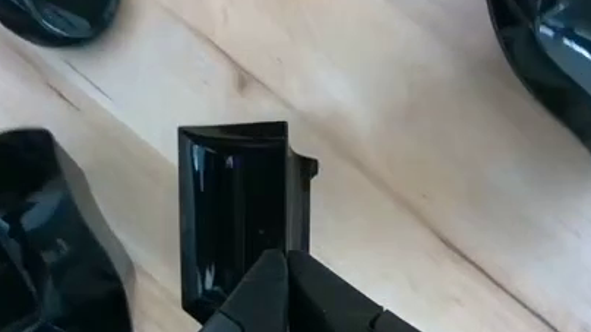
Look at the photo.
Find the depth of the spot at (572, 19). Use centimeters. 12.1 cm.
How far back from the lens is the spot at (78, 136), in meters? 0.186 m.
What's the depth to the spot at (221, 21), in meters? 0.170 m.
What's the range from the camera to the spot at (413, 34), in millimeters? 159 mm.
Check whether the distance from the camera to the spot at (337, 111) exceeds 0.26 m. No.
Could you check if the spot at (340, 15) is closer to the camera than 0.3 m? Yes.
